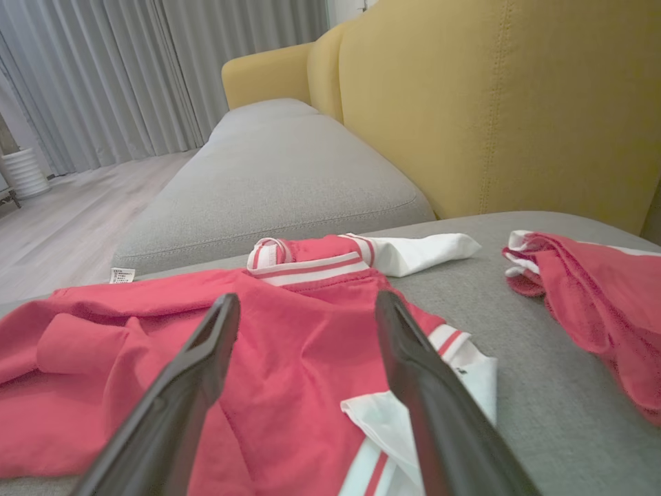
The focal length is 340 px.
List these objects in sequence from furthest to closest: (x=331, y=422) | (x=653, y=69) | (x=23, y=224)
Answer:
(x=23, y=224)
(x=653, y=69)
(x=331, y=422)

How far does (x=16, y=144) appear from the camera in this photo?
2574 mm

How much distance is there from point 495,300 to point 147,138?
372.0cm

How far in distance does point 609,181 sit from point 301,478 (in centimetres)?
59.3

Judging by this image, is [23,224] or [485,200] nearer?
[485,200]

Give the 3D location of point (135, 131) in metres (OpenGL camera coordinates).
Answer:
(-1.880, 1.131, -3.217)

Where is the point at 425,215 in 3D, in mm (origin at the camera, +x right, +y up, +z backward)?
(152, 50, -566)

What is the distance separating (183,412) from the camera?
0.214 ft

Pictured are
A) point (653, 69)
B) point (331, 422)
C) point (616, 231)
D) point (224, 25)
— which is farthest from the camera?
point (224, 25)

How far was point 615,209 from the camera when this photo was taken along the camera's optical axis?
543 mm

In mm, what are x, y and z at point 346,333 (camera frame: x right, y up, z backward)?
(9, -50, -198)

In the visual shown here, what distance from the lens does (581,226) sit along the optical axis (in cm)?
37.6

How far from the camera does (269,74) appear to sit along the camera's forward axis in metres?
2.483

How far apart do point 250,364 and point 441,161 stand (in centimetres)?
50.2

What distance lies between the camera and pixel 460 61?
0.496 meters

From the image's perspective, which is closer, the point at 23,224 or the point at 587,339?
the point at 587,339

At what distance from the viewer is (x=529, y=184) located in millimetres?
506

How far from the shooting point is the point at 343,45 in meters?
1.305

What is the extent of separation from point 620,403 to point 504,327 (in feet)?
0.222

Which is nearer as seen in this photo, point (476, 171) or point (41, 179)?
point (476, 171)

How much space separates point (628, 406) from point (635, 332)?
0.155 feet

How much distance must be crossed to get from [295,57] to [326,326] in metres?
2.607

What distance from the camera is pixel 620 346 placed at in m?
0.152
